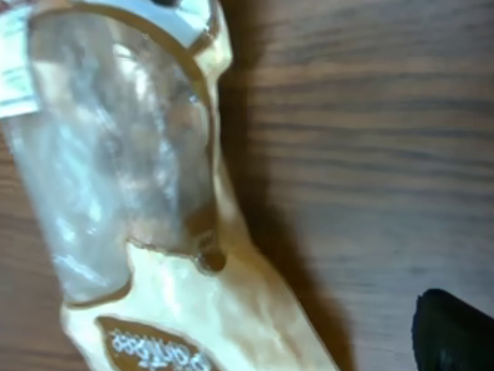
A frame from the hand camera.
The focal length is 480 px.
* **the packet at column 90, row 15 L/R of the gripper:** left
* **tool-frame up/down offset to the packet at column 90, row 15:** up by 42 millimeters
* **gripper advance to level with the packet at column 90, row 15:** 83 millimeters
